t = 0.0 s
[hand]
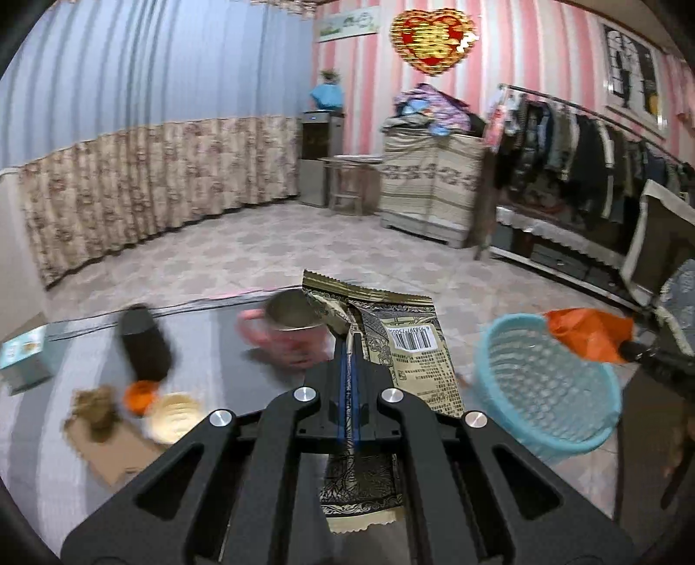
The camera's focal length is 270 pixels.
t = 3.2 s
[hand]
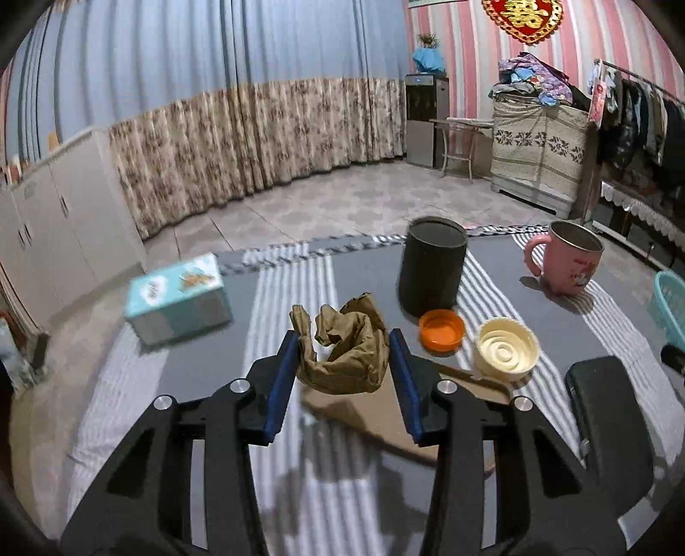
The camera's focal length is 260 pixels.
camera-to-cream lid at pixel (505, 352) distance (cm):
18
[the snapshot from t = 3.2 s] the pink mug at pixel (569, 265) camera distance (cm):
21
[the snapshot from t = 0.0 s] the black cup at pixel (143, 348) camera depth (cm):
21
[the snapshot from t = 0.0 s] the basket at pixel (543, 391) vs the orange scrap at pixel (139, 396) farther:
basket
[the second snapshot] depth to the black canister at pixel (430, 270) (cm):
21
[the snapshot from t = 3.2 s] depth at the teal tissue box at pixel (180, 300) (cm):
21
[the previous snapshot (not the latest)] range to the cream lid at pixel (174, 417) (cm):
19
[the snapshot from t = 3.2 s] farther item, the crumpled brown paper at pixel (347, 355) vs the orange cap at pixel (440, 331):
orange cap
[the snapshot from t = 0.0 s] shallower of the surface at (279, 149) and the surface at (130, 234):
surface at (130, 234)
